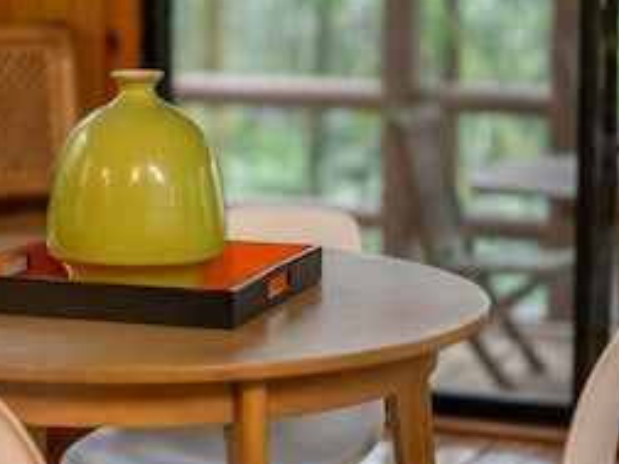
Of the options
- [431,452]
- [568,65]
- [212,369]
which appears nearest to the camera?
[212,369]

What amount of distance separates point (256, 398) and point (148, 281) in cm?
33

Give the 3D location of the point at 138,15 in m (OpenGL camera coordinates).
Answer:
(-0.44, 0.55, -5.35)

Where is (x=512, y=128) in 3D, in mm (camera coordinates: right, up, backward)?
(493, 252, -5172)

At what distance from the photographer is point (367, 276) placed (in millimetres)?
3174

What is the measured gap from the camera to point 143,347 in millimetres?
2626

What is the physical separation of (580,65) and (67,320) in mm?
2500

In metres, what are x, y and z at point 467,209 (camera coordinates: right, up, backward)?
(0.39, 0.05, -5.25)

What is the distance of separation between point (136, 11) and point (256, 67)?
0.34 m

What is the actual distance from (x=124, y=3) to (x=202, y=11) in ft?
0.73

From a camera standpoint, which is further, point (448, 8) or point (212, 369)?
point (448, 8)

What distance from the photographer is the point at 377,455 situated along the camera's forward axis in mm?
4886

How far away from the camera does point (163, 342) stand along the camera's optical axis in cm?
266

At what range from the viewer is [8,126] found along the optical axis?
5079 millimetres

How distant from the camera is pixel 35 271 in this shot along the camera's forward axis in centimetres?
300

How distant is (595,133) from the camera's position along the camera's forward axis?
16.5ft

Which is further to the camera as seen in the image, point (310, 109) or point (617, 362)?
point (310, 109)

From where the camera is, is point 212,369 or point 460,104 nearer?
point 212,369

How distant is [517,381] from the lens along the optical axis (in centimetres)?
521

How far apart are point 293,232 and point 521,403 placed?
68.4 inches

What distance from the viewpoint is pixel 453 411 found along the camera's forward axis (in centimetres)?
524

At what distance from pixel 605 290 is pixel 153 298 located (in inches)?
97.0

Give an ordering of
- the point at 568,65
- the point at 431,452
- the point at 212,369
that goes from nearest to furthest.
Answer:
the point at 212,369 < the point at 431,452 < the point at 568,65
